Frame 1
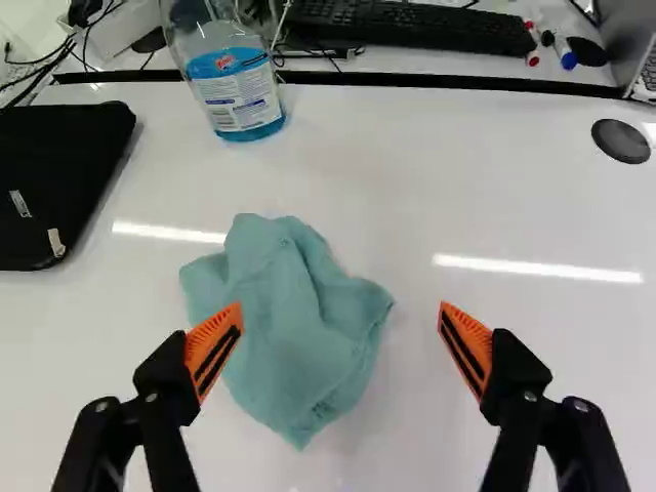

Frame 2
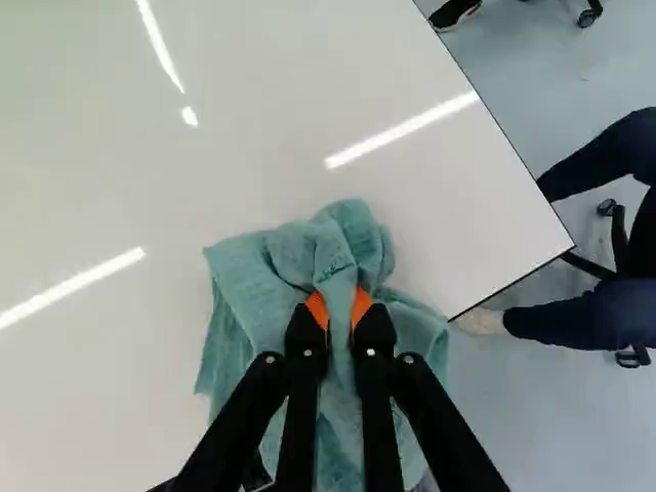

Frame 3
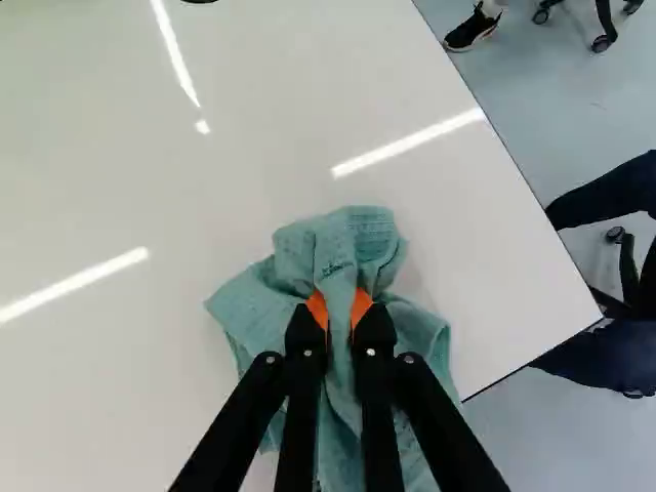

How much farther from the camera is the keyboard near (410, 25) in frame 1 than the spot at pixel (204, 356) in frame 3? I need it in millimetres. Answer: 217mm.
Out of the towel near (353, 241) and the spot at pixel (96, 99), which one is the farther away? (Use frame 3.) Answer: The spot at pixel (96, 99).
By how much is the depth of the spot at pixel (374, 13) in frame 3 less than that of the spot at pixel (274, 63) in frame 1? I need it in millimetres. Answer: 171mm.
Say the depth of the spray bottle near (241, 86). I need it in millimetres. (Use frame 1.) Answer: 299mm.
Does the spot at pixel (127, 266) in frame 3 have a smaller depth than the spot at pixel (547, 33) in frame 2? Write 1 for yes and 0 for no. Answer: 1
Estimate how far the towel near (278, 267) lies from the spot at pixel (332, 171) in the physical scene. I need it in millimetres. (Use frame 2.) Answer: 116mm.
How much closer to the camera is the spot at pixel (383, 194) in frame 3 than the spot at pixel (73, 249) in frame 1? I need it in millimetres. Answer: 64mm.
